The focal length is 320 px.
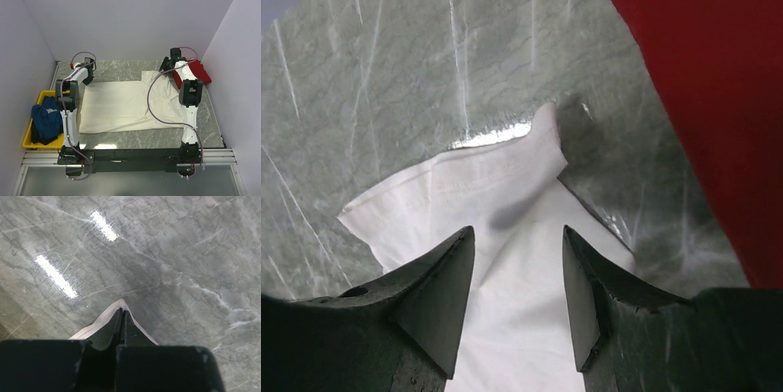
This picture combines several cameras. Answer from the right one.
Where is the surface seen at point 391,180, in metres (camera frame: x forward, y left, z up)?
(0.218, 0.094, 0.009)

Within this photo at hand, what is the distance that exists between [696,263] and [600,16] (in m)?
0.122

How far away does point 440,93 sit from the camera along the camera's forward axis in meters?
0.180

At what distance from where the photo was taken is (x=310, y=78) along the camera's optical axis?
217 millimetres

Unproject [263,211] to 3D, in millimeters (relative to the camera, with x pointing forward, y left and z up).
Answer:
(301, 251, -17)

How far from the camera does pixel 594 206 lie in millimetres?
165

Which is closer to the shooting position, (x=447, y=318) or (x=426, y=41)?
(x=447, y=318)

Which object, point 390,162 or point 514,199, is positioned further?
point 390,162

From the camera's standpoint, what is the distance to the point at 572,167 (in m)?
0.163

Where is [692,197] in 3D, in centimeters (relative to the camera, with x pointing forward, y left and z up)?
(14.5, -7.5, -0.1)

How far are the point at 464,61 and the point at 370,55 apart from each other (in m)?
0.067

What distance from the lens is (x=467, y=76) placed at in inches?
6.67

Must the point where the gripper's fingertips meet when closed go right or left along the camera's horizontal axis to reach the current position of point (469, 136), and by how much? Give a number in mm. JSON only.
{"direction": "left", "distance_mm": 28}

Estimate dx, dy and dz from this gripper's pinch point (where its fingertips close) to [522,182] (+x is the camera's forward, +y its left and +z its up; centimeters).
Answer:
(1.9, -0.2, 2.5)

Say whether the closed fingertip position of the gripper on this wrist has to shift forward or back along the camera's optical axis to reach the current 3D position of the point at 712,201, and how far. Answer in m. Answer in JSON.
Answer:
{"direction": "back", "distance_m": 0.048}

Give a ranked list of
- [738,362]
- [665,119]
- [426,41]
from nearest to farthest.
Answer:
[738,362]
[665,119]
[426,41]

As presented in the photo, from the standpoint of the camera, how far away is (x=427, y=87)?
0.182 m

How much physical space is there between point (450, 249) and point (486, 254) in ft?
0.295

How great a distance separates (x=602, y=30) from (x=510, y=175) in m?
0.081

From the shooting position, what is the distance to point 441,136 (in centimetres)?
18.9

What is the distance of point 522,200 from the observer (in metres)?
0.173

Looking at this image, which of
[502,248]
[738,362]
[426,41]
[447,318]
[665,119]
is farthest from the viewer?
[502,248]

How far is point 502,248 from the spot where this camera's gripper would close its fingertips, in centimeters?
5.2

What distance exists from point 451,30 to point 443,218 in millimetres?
107

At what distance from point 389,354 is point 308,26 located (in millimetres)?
227

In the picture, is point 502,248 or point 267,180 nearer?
point 502,248

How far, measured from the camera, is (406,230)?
8.96 inches
